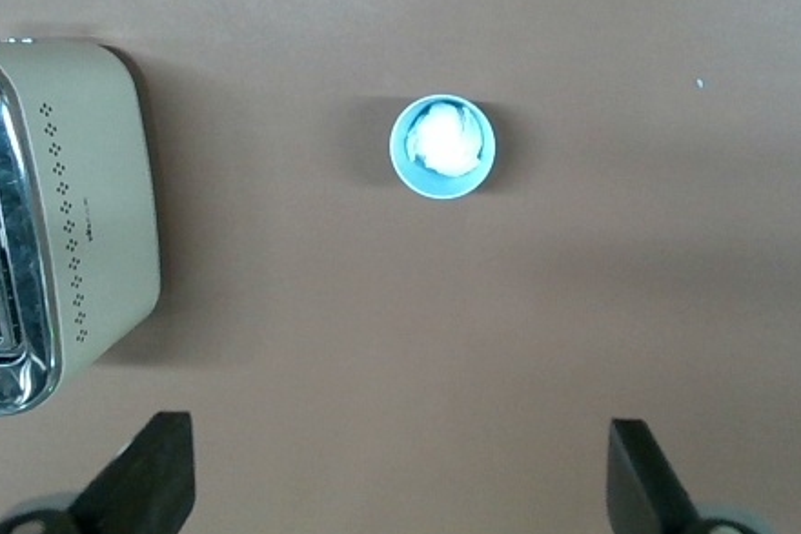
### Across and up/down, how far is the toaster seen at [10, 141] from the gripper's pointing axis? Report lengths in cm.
It's 25.9 cm left and 6.9 cm up in the gripper's frame.

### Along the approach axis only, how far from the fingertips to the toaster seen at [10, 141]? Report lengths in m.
Around 0.275 m to go.

